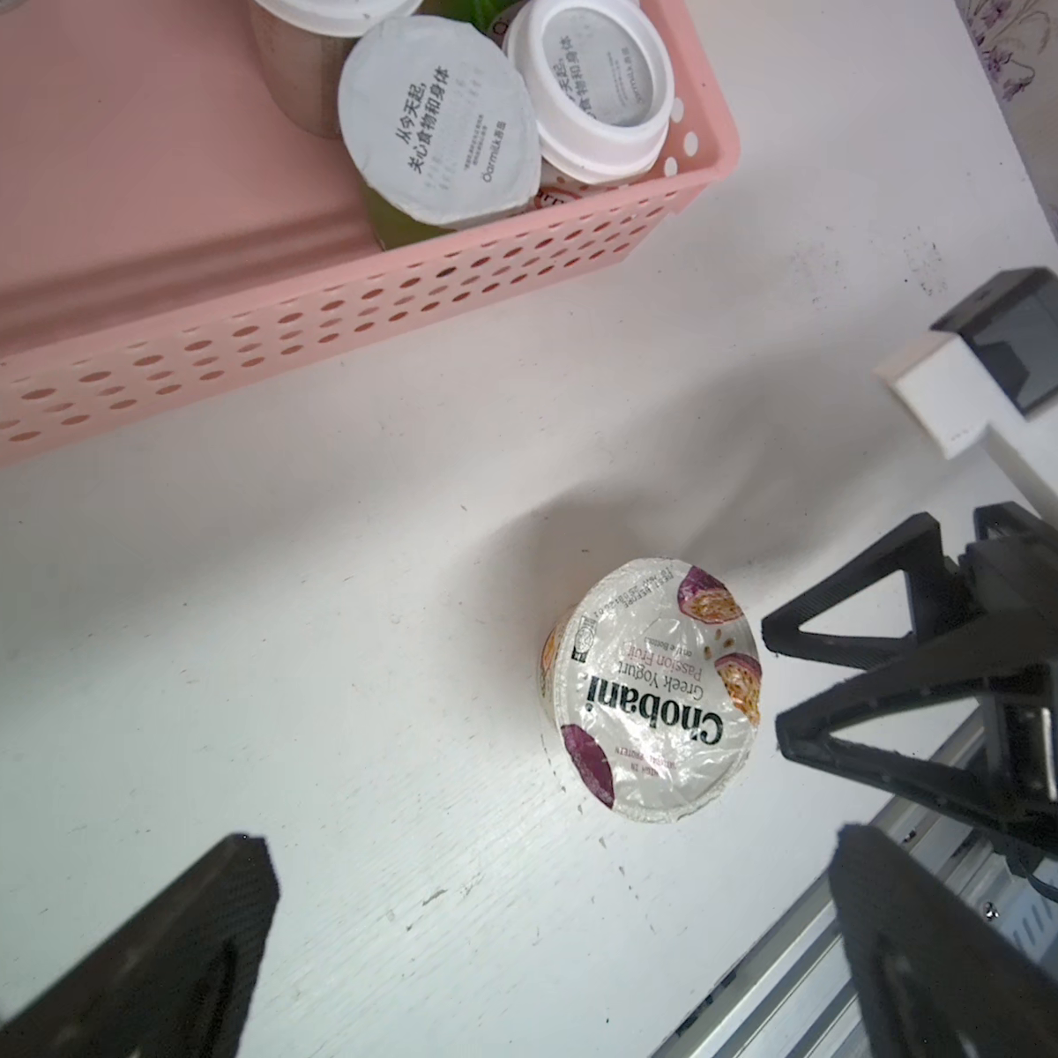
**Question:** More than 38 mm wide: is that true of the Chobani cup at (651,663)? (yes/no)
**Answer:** Yes

